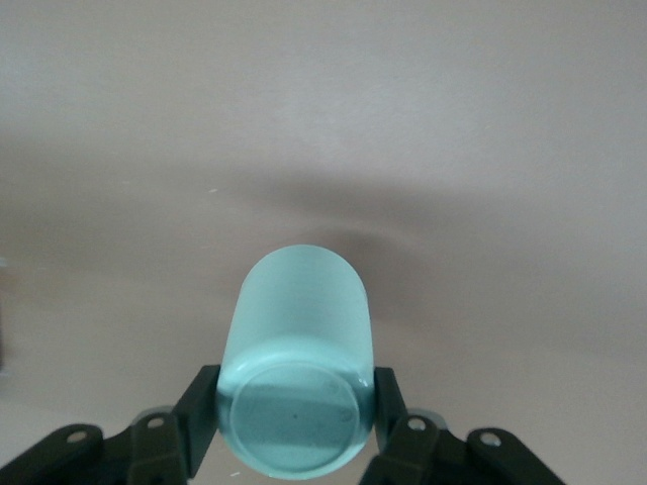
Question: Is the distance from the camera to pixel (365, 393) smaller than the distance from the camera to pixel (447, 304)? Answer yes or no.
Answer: Yes

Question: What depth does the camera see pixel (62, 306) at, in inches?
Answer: 16.3

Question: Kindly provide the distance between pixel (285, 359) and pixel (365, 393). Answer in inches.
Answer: 1.2

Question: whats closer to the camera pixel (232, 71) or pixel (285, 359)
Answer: pixel (285, 359)

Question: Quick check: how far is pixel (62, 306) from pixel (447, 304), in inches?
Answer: 15.8

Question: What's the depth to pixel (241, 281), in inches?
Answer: 15.4

